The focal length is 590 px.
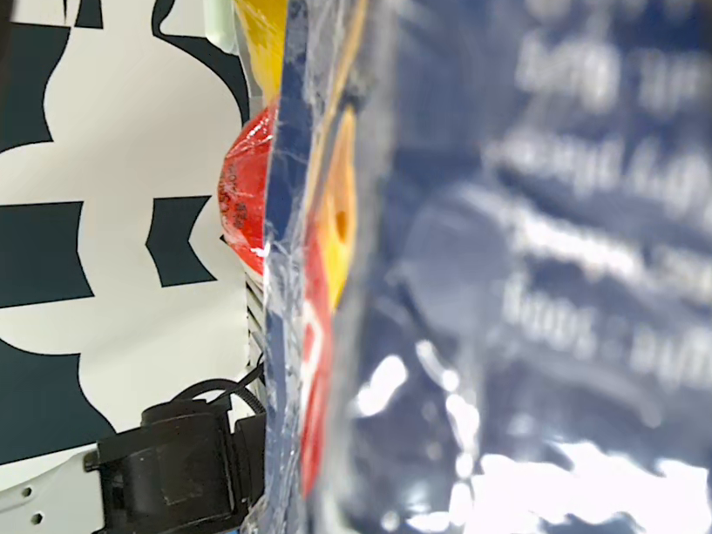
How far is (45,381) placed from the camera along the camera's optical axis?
0.722 meters

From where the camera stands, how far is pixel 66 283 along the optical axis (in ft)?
2.308

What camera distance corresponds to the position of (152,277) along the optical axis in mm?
732

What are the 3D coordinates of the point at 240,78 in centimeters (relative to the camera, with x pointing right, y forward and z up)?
(-12.4, 71.2, 20.4)

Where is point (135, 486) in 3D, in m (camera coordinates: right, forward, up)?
(-0.135, 0.424, -0.133)

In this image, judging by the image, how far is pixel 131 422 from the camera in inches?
30.05

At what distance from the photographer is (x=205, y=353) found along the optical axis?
775mm

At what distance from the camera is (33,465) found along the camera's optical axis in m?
0.739

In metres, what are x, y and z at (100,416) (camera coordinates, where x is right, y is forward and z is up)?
(-0.277, 0.750, -0.158)

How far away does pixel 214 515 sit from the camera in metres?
0.428

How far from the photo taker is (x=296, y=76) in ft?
0.484

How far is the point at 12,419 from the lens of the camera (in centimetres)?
72.1
